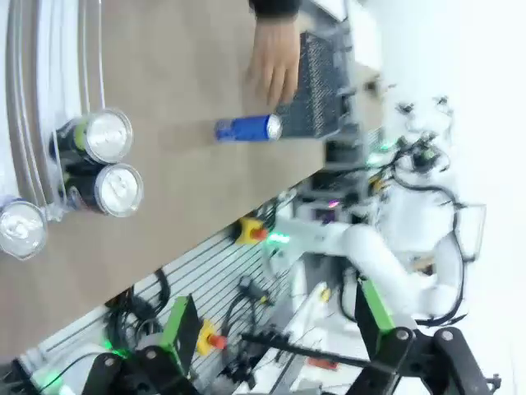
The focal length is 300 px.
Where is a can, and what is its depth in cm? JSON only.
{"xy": [264, 127], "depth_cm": 56.9}
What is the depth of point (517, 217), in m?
3.023
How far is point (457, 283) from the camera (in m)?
0.750
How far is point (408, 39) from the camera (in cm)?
325.5
